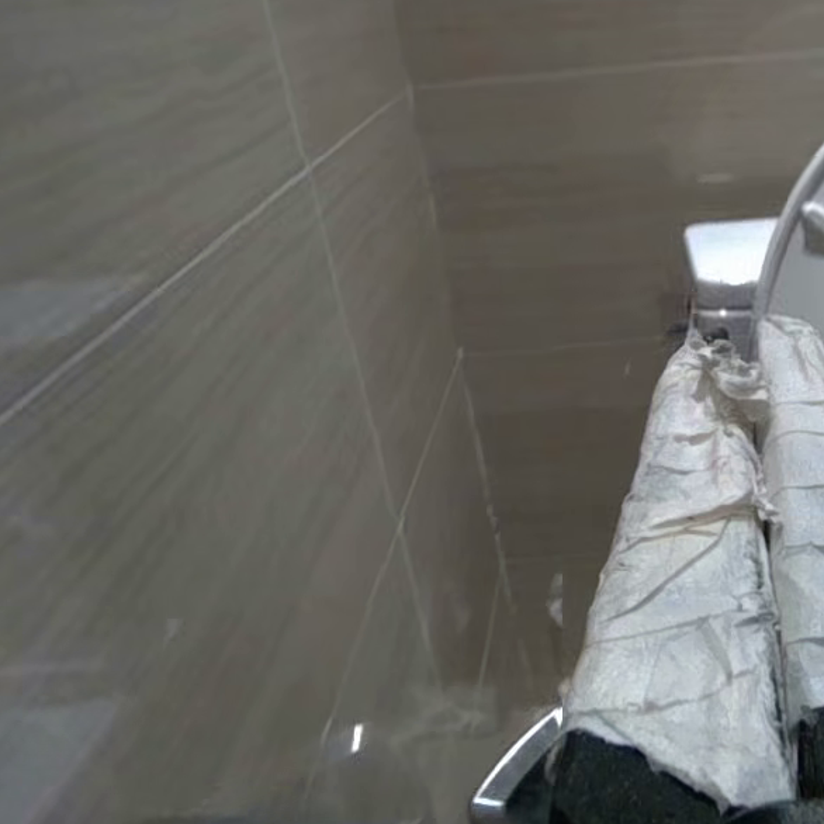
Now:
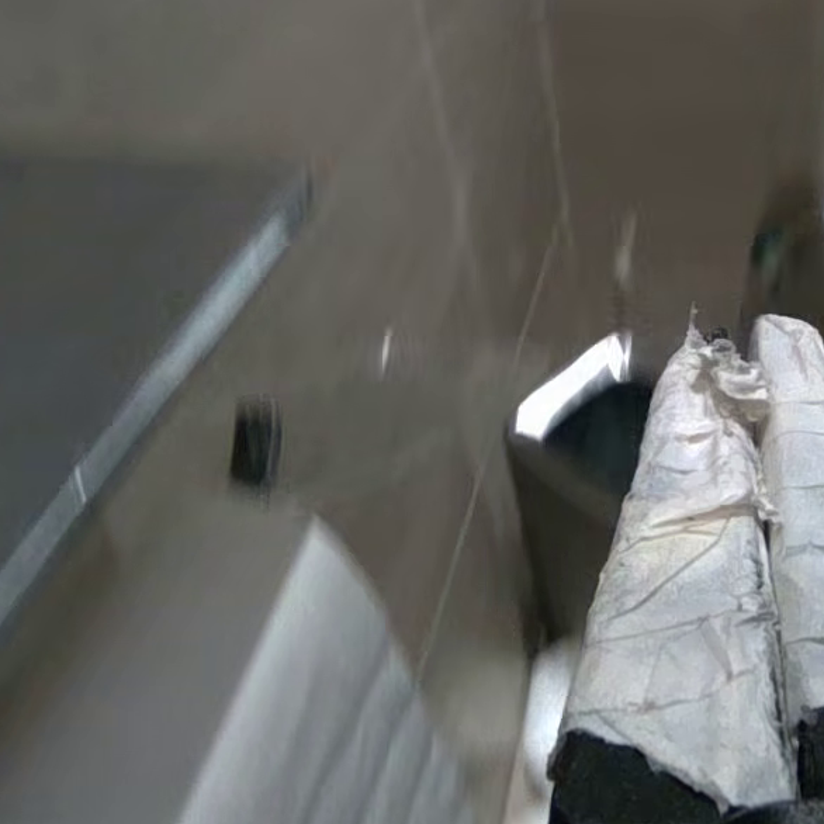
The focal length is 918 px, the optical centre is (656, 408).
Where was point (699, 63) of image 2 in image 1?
[609, 447]
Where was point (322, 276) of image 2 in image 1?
[339, 749]
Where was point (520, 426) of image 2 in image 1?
[482, 798]
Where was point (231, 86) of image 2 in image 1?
[287, 651]
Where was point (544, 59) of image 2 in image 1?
[482, 455]
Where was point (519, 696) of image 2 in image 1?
out of view
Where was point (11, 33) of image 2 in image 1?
[186, 709]
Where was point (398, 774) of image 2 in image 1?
out of view
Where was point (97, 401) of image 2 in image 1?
out of view
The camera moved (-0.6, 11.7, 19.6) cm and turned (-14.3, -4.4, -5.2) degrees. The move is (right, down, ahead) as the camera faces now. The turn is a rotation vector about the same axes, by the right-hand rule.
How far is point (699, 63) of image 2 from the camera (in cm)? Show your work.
In image 1: (609, 447)
Lens distortion: small
Corrected for the turn = (609, 447) rotated by (14.3, 4.4, 5.2) degrees = (687, 214)
Disparity in y = 214 - 63 = 151 px
Pixels from centre = 214 - 408 = -194 px
Depth = (focal length · move down - pixels from centre · move ahead) / disparity = (918 · 11.7 - (-194) · 19.6) / 151 = (10740.6 - (-3802.4)) / 151 = 14543 / 151 = 96.3 cm
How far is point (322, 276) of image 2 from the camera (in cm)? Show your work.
In image 1: (339, 749)
Lens distortion: small
Corrected for the turn = (339, 749) rotated by (14.3, 4.4, 5.2) degrees = (414, 477)
Disparity in y = 477 - 276 = 201 px
Pixels from centre = 477 - 408 = 69 px
Depth = (focal length · move down - pixels from centre · move ahead) / disparity = (918 · 11.7 - 69 · 19.6) / 201 = (10740.6 - 1352.4) / 201 = 9388.2 / 201 = 46.7 cm
